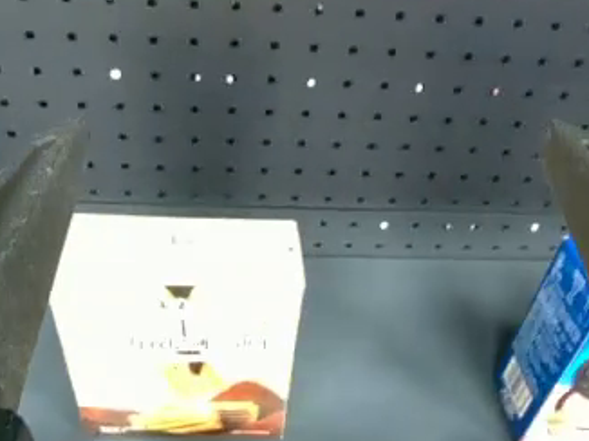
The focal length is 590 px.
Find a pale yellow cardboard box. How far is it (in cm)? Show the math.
Pixel: (179, 324)
Edge pixels: (57, 321), (297, 331)
Apparent size = √((297 − 57)² + (331 − 321)²) = 240 px
Real size ≈ 11.8 cm
Distance from the camera = focal length × real size / apparent size = 590 × 11.8 / 240 = 29.0 cm
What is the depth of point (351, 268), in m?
0.50
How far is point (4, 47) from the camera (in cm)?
36.0
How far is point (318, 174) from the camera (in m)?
0.44
